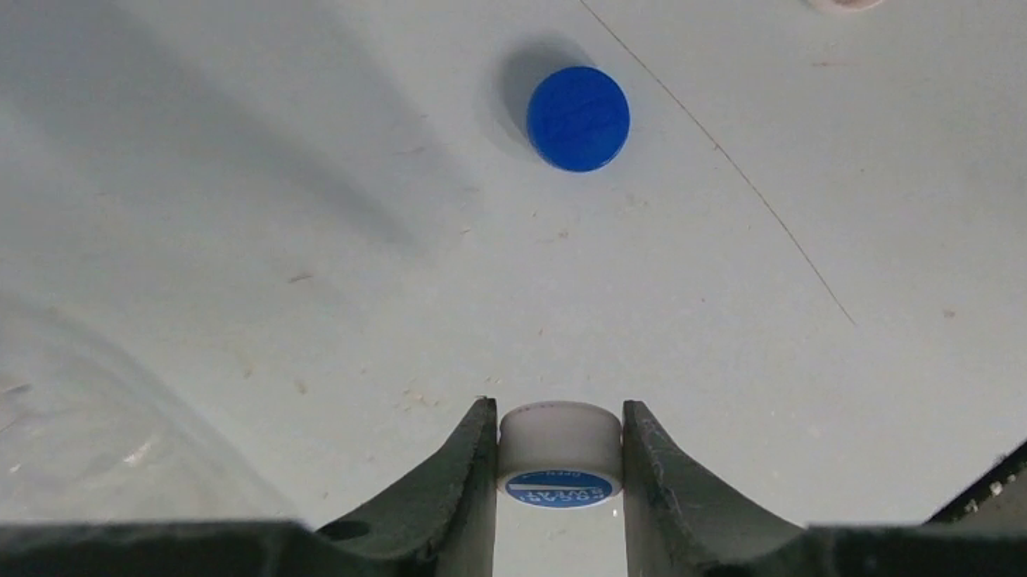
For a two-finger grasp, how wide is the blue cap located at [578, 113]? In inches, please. 1.2
